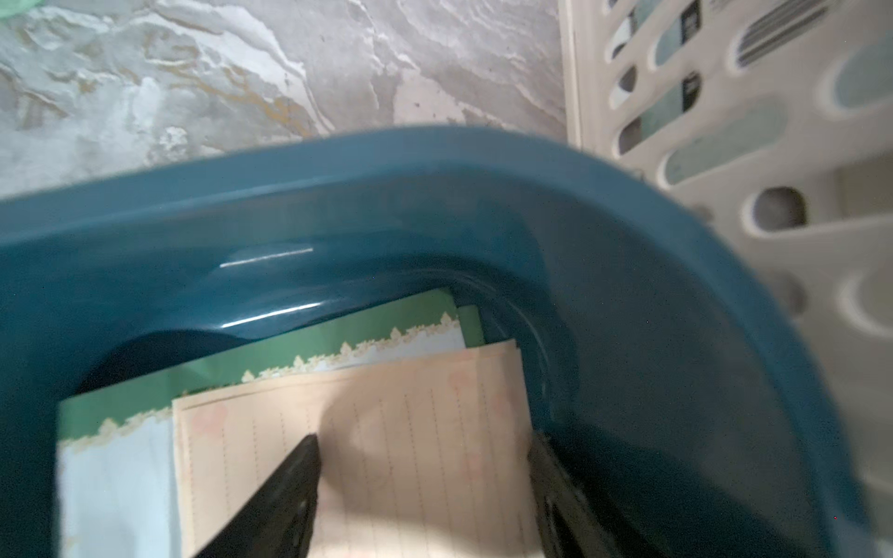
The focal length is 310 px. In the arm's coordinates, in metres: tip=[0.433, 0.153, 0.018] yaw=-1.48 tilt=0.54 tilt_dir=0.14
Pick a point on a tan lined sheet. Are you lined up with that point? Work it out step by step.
Tan lined sheet: pixel (423, 425)
Where the gripper would land: (430, 453)
Offset right in the picture ≈ -0.002 m
Offset up in the picture ≈ 0.010 m
Picture right, in the arm's axes = (cos(yaw), sin(yaw)) = (cos(-1.48), sin(-1.48)) = (0.091, -0.996)
Picture up, in the arm's axes = (-sin(yaw), cos(yaw)) = (0.996, 0.091)
Move = offset right * picture right + offset up * picture up = -0.002 * (0.091, -0.996) + 0.010 * (0.996, 0.091) = (0.010, 0.003) m
Target = tip + move = (0.433, 0.153) + (0.010, 0.003) = (0.443, 0.156) m
Distance to move = sqrt(0.010^2 + 0.003^2) = 0.010 m
Lined up (within 0.02 m)? 0.010 < 0.02, so yes
